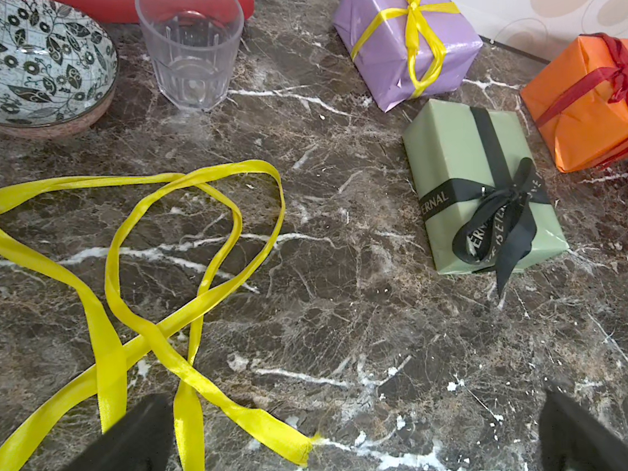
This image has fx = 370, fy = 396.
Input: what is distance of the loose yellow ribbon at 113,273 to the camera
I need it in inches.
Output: 12.3 in
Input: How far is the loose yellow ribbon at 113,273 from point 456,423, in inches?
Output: 12.6 in
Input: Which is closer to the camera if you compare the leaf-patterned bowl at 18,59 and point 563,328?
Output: the leaf-patterned bowl at 18,59
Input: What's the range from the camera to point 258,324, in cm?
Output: 33.0 cm
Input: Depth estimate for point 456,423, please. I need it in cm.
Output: 34.4 cm
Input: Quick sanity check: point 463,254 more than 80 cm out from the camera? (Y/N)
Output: N
